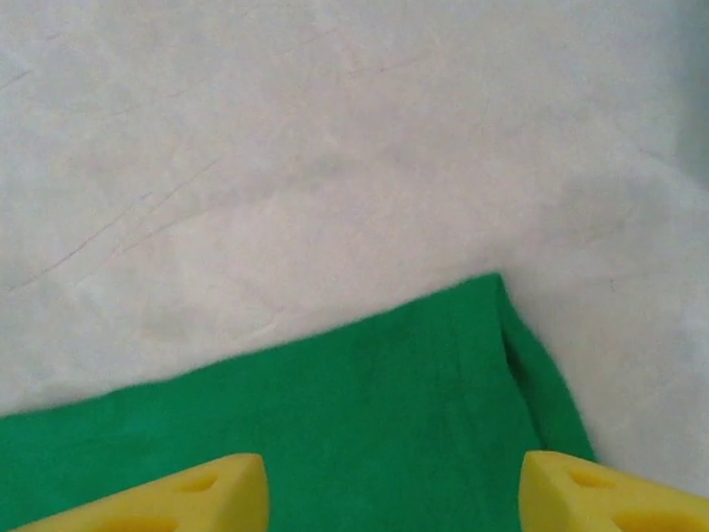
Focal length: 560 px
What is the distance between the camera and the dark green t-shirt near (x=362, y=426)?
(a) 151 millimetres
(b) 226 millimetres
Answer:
a
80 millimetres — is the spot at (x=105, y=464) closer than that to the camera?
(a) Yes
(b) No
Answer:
b
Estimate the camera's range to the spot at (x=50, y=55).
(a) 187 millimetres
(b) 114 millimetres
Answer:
a
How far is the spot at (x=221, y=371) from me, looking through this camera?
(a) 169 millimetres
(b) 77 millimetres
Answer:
a
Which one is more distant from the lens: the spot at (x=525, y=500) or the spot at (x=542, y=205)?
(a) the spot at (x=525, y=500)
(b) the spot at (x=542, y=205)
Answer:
b
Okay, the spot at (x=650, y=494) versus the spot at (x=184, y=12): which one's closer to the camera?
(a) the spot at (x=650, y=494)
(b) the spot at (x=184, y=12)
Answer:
a
